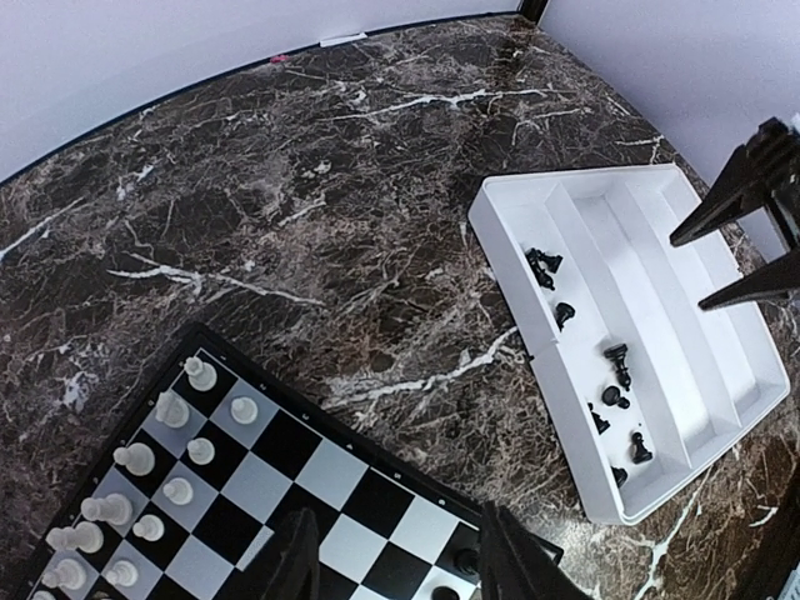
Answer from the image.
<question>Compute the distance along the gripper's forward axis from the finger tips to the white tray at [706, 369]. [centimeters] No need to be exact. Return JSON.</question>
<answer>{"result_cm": 19}</answer>
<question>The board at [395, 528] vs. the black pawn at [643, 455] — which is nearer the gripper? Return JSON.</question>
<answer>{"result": "board"}</answer>
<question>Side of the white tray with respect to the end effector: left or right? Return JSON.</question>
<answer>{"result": "right"}</answer>
